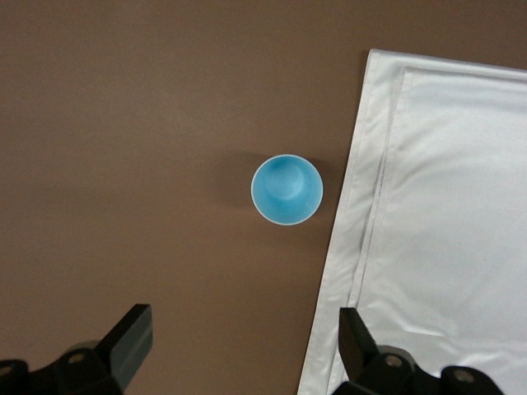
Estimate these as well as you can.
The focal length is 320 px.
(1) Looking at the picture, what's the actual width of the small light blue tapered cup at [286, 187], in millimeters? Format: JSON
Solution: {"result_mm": 83}
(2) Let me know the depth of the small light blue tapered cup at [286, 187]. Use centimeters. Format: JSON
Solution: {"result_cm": 42.1}
